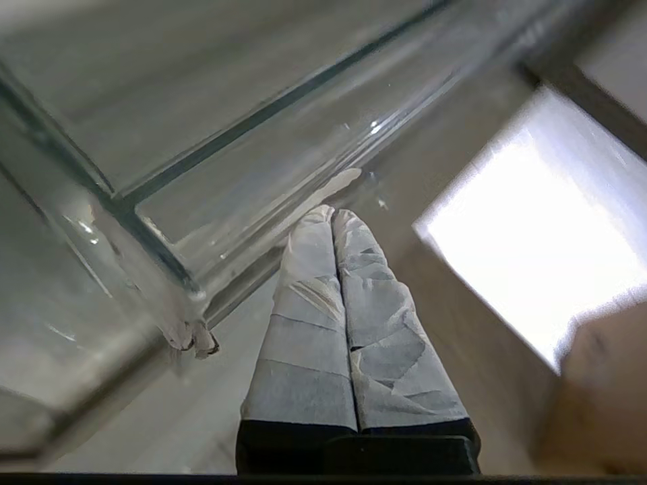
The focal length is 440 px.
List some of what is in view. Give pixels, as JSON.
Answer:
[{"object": "fridge drawer", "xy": [252, 188]}]

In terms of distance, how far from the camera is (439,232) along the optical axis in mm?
1328

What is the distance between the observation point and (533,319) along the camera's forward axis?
131.3cm

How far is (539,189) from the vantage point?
1.550 m

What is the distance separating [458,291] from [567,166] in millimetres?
751

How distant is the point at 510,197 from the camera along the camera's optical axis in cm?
149.1

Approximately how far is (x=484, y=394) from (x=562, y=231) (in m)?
0.661

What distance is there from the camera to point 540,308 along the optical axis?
1.338 metres

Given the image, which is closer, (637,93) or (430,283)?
(637,93)

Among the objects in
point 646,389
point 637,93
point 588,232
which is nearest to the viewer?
point 637,93

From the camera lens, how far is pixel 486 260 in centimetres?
135.0

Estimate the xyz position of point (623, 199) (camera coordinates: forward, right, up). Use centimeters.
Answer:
(162.7, 106.3, 15.4)

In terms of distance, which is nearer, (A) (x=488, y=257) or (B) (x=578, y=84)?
(B) (x=578, y=84)

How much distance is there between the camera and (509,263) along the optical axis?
137.4 centimetres

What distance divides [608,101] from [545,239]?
1136mm

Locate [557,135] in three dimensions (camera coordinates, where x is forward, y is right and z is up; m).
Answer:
(1.676, 0.860, 0.396)

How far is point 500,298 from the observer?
1306mm

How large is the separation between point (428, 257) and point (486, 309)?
8.57 inches
